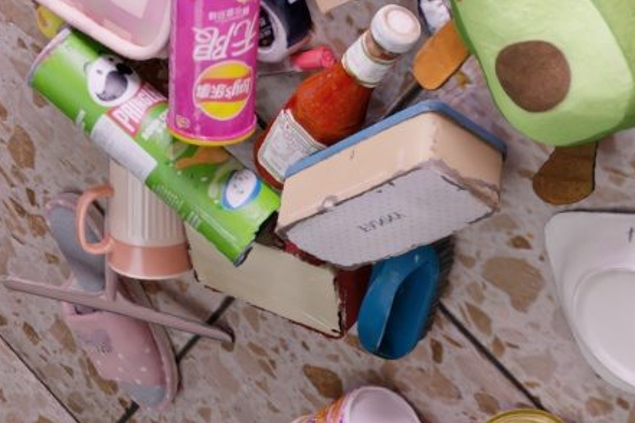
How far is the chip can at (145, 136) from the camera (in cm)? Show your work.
Edges: (43, 48), (261, 232)
Actual size across the line of sight ≈ 23.6 cm
Apparent size = sqrt((261 - 43)^2 + (232 - 48)^2) = 285 px
Focal length ≈ 1320 px
Depth = focal length * actual size / apparent size = 1320 * 23.6 / 285 = 109.3 cm
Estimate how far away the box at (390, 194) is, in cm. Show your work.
Edges: (289, 241), (497, 137)
Actual size across the line of sight ≈ 17.2 cm
Apparent size = sqrt((497 - 289)^2 + (241 - 137)^2) = 233 px
Depth = focal length * actual size / apparent size = 1320 * 17.2 / 233 = 97.4 cm
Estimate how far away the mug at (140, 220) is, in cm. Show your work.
Edges: (85, 191), (185, 274)
Actual size across the line of sight ≈ 11.8 cm
Apparent size = sqrt((185 - 85)^2 + (274 - 191)^2) = 130 px
Depth = focal length * actual size / apparent size = 1320 * 11.8 / 130 = 119.8 cm
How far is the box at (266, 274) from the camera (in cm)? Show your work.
Edges: (189, 253), (363, 297)
Actual size across the line of sight ≈ 15.6 cm
Apparent size = sqrt((363 - 189)^2 + (297 - 253)^2) = 179 px
Depth = focal length * actual size / apparent size = 1320 * 15.6 / 179 = 115.0 cm
